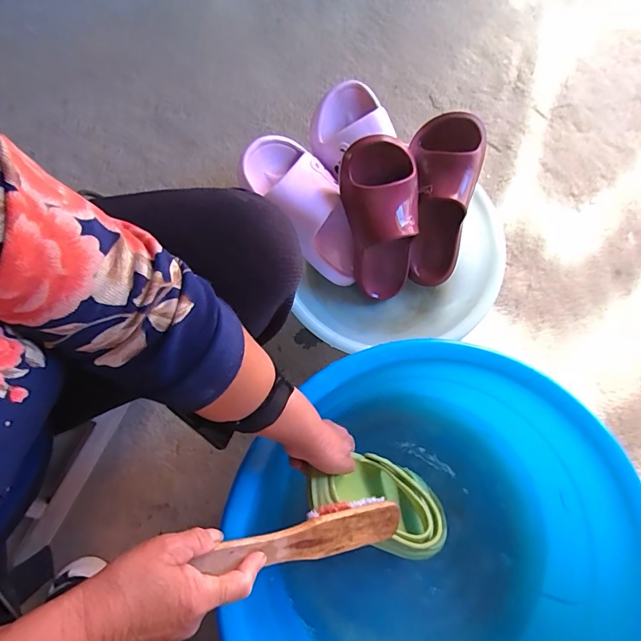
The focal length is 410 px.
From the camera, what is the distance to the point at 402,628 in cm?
52.8

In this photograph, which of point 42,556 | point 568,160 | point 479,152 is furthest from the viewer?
point 568,160

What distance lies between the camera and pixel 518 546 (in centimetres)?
54.1

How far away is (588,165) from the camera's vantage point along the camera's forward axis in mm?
754

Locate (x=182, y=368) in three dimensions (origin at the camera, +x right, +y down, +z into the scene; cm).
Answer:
(-9.4, 3.2, 27.8)

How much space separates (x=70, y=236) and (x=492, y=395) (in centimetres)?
48.4

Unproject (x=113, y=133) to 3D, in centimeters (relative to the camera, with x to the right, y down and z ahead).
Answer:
(-35.7, -32.3, 70.9)

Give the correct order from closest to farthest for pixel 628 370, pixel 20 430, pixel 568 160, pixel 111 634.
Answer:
pixel 20 430
pixel 111 634
pixel 628 370
pixel 568 160

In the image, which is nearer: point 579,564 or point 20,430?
point 20,430

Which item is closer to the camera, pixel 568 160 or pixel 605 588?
pixel 605 588

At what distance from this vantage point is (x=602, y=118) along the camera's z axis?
77.6cm

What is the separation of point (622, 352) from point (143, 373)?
71.8cm

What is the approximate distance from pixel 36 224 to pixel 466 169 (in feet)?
1.627

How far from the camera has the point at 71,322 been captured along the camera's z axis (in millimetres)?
231

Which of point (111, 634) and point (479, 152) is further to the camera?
point (479, 152)

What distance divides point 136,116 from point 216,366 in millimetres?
632

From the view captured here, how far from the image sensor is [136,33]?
0.775m

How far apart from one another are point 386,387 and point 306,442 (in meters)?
0.176

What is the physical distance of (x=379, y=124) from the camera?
54.8cm

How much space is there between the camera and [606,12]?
91.4cm

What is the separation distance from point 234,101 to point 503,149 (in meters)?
0.490

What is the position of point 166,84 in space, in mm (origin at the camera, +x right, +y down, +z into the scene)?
(-279, -426, 742)

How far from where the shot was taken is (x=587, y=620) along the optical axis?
1.533ft
